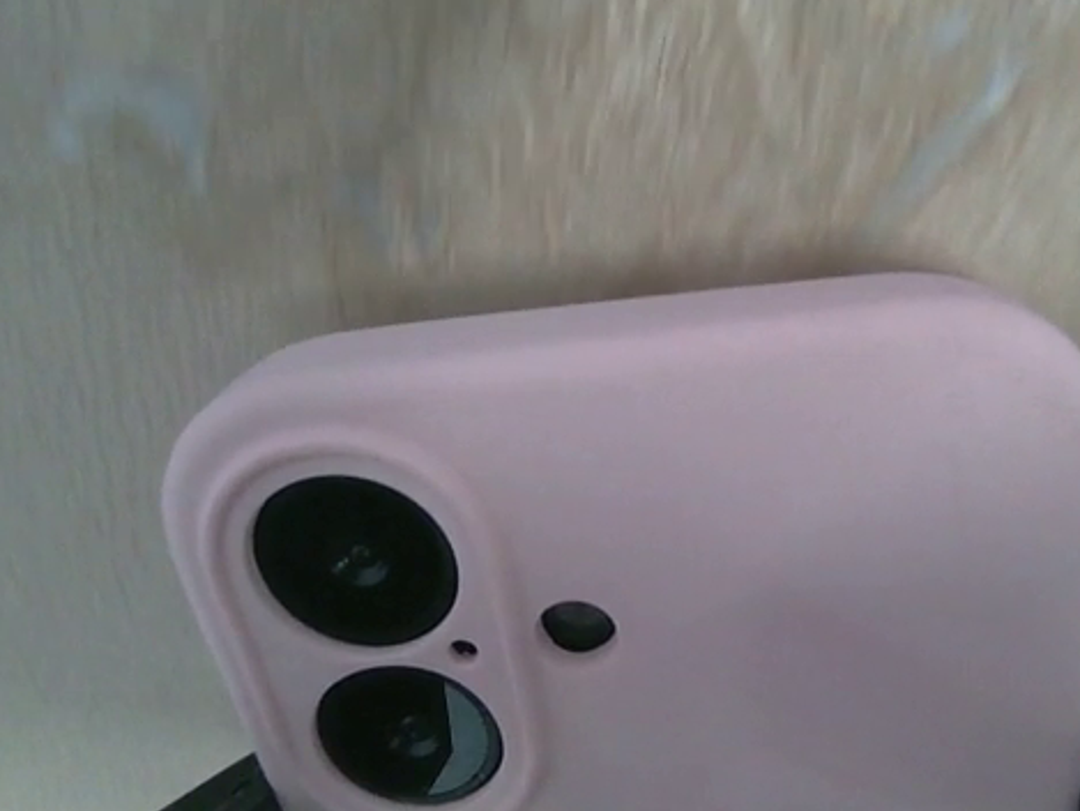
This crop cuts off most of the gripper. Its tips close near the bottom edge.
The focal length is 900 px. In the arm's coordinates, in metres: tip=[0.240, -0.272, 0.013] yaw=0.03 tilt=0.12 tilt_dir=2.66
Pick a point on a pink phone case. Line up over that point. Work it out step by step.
Pink phone case: pixel (823, 494)
Going straight down, the gripper lands at: (687, 791)
Error right in the image ≈ 0.012 m
Error up in the image ≈ 0.040 m
Image right, in the arm's axes = (cos(yaw), sin(yaw)) = (cos(0.03), sin(0.03)) = (1.000, 0.030)
Image up, in the arm's axes = (-sin(yaw), cos(yaw)) = (-0.030, 1.000)
Move = error right × image right + error up × image up = 0.012 × (1.000, 0.030) + 0.040 × (-0.030, 1.000) = (0.011, 0.040) m
Target = tip + move = (0.240, -0.272) + (0.011, 0.040) = (0.251, -0.232) m
Distance to move = √(0.011² + 0.040²) = 0.041 m
Lined up before moving (within 0.02 m)? 0.041 ≥ 0.02, so no
